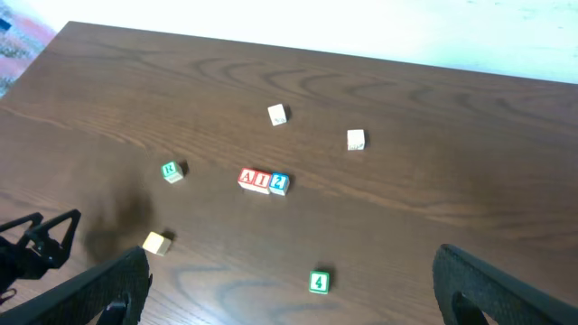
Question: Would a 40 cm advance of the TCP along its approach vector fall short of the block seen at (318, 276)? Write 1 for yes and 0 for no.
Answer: 0

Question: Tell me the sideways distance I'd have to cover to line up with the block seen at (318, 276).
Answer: 0.049 m to the right.

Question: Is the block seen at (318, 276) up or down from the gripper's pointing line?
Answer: Down.

